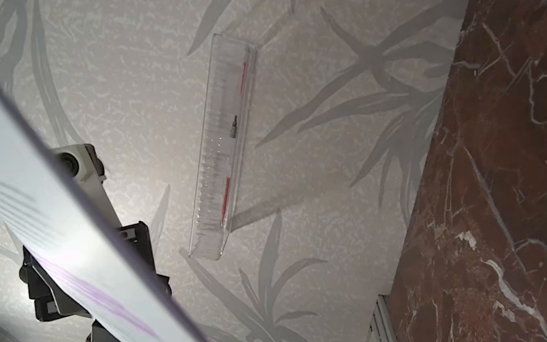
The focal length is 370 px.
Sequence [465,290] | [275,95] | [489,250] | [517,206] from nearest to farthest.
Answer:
[517,206], [489,250], [465,290], [275,95]

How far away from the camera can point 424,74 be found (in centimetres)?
66.7

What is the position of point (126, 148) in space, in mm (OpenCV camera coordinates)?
(-288, -37, 758)

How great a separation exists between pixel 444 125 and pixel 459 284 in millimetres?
248

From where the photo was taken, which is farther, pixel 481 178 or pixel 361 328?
pixel 361 328

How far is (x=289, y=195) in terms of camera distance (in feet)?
2.453

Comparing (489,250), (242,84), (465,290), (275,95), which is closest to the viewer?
(489,250)

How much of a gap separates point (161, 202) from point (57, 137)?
0.754 ft

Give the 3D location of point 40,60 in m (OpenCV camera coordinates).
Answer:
(-0.429, -0.185, 0.735)

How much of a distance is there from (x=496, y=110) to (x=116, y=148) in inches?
26.06

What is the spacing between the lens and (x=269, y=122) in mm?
718

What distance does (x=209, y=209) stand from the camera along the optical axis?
0.753 meters

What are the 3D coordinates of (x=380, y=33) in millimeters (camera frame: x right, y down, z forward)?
(188, -220, 661)

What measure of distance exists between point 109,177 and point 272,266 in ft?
1.237

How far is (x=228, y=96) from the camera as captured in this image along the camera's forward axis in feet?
2.181

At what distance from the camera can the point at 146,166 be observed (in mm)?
763

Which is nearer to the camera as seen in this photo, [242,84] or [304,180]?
[242,84]

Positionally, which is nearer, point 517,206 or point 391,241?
point 517,206

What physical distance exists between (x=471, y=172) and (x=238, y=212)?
0.454 metres

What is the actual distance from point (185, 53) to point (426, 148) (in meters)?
0.475

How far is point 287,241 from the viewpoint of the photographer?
0.771m

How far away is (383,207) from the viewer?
0.731 metres

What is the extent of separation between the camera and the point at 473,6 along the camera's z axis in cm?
54.7
